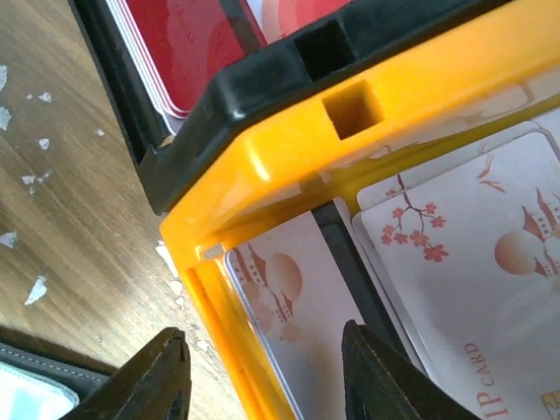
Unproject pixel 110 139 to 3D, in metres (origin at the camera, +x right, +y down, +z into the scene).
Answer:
(-0.064, -0.027, 0.147)

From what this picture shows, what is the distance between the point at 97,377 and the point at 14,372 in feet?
0.106

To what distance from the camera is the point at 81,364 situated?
0.152 metres

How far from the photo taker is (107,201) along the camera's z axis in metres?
0.148

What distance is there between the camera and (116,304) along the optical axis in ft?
0.489

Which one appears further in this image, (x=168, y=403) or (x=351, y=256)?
(x=351, y=256)

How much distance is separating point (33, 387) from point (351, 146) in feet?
0.509

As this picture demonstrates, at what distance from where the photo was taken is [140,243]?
147 mm

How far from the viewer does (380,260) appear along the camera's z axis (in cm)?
11.2

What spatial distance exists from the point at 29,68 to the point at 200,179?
0.418ft

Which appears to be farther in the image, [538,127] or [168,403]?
[538,127]

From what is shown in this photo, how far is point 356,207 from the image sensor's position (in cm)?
11.3

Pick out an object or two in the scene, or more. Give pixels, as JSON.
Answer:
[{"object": "pale pinkish card", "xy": [293, 312]}]

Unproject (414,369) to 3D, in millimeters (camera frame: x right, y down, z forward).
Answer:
(24, 28, 70)

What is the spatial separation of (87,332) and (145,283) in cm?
3.2

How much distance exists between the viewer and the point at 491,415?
0.347ft

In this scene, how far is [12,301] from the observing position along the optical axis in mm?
156

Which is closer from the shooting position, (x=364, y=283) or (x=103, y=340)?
(x=364, y=283)
